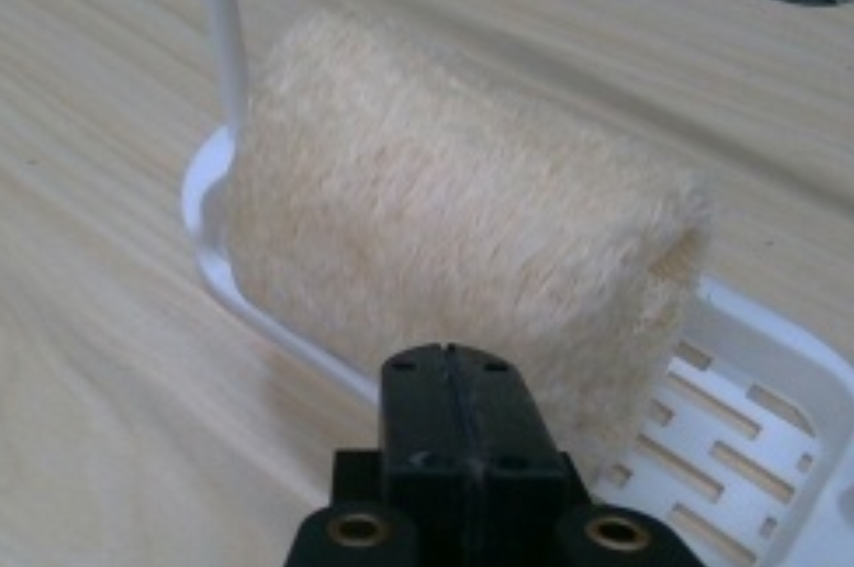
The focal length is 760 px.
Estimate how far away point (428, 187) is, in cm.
11.9
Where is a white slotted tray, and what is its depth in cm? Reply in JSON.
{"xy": [768, 428], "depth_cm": 15.8}
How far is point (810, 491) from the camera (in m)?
0.143
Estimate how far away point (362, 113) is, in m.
0.125
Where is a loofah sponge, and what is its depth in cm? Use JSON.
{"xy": [453, 215], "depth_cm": 11.7}
